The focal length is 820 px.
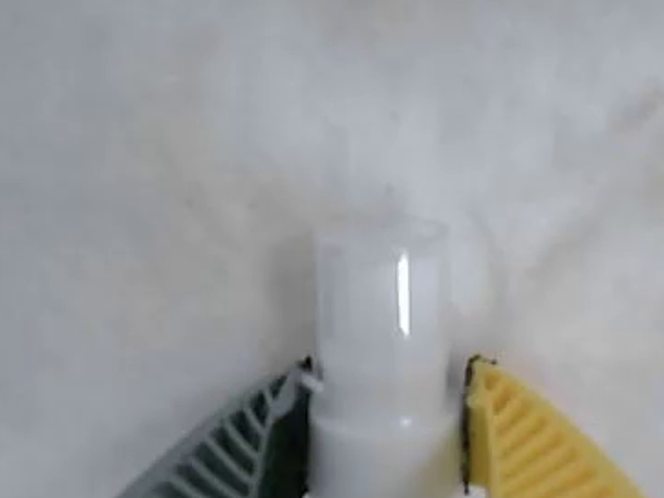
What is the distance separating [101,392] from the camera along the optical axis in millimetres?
133

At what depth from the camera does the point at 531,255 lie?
0.410ft

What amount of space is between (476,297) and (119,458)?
63 mm

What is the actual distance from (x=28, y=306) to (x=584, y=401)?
89 millimetres

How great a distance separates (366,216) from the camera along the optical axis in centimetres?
12.7

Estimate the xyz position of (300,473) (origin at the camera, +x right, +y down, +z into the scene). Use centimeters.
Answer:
(-0.4, 3.2, 12.0)

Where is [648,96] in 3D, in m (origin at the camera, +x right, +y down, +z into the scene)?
(0.048, -0.023, 0.122)

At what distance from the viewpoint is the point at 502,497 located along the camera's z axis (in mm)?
99

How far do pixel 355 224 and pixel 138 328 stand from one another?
3.7cm

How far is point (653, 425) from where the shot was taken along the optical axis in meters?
0.130

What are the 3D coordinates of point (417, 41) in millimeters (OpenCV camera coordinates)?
(13, -31, 122)

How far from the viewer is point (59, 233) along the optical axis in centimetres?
12.8

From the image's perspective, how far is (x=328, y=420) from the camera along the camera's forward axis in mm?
118

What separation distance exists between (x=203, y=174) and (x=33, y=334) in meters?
0.037

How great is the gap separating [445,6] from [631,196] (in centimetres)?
4.1

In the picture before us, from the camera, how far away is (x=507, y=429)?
110 mm

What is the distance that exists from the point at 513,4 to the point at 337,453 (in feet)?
0.229

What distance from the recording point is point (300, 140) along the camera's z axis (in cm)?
12.5
